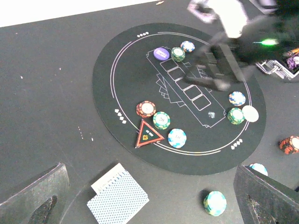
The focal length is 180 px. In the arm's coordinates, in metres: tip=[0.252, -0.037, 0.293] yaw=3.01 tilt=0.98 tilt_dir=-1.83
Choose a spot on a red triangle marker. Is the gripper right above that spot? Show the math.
Red triangle marker: at (148, 133)
Where the gripper would land: (125, 204)
Gap right in the picture ≈ 0.042 m
Gap up in the picture ≈ 0.144 m
Picture right, in the arm's axes = (cos(yaw), sin(yaw)) = (cos(3.01), sin(3.01)) = (-0.991, 0.131)
Picture up, in the arm's axes = (-sin(yaw), cos(yaw)) = (-0.131, -0.991)
Move = gap right · picture right + gap up · picture up = 0.042 · (-0.991, 0.131) + 0.144 · (-0.131, -0.991) = (-0.060, -0.137) m
Goal = tip + move = (0.252, -0.037) + (-0.060, -0.137) = (0.192, -0.174) m
Length of the move = √((-0.060)² + (-0.137)²) = 0.150 m
Lined up (within 0.02 m)? 0.150 ≥ 0.02, so no
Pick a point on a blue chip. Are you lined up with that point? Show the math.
Blue chip: at (177, 137)
Where the gripper would land: (125, 204)
Gap right in the picture ≈ 0.107 m
Gap up in the picture ≈ 0.139 m
Picture right, in the arm's axes = (cos(yaw), sin(yaw)) = (cos(3.01), sin(3.01)) = (-0.991, 0.131)
Picture up, in the arm's axes = (-sin(yaw), cos(yaw)) = (-0.131, -0.991)
Move = gap right · picture right + gap up · picture up = 0.107 · (-0.991, 0.131) + 0.139 · (-0.131, -0.991) = (-0.124, -0.124) m
Goal = tip + move = (0.252, -0.037) + (-0.124, -0.124) = (0.128, -0.161) m
Length of the move = √((-0.124)² + (-0.124)²) = 0.175 m
Lined up (within 0.02 m)? 0.175 ≥ 0.02, so no
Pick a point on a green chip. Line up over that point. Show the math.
Green chip: at (162, 119)
Where the gripper would land: (125, 204)
Gap right in the picture ≈ 0.073 m
Gap up in the picture ≈ 0.179 m
Picture right, in the arm's axes = (cos(yaw), sin(yaw)) = (cos(3.01), sin(3.01)) = (-0.991, 0.131)
Picture up, in the arm's axes = (-sin(yaw), cos(yaw)) = (-0.131, -0.991)
Move = gap right · picture right + gap up · picture up = 0.073 · (-0.991, 0.131) + 0.179 · (-0.131, -0.991) = (-0.096, -0.168) m
Goal = tip + move = (0.252, -0.037) + (-0.096, -0.168) = (0.156, -0.205) m
Length of the move = √((-0.096)² + (-0.168)²) = 0.193 m
Lined up before the move (within 0.02 m)? 0.193 ≥ 0.02, so no
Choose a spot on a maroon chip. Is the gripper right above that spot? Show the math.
Maroon chip: at (146, 108)
Where the gripper would land: (125, 204)
Gap right in the picture ≈ 0.034 m
Gap up in the picture ≈ 0.202 m
Picture right, in the arm's axes = (cos(yaw), sin(yaw)) = (cos(3.01), sin(3.01)) = (-0.991, 0.131)
Picture up, in the arm's axes = (-sin(yaw), cos(yaw)) = (-0.131, -0.991)
Move = gap right · picture right + gap up · picture up = 0.034 · (-0.991, 0.131) + 0.202 · (-0.131, -0.991) = (-0.060, -0.196) m
Goal = tip + move = (0.252, -0.037) + (-0.060, -0.196) = (0.192, -0.233) m
Length of the move = √((-0.060)² + (-0.196)²) = 0.205 m
Lined up (within 0.02 m)? 0.205 ≥ 0.02, so no
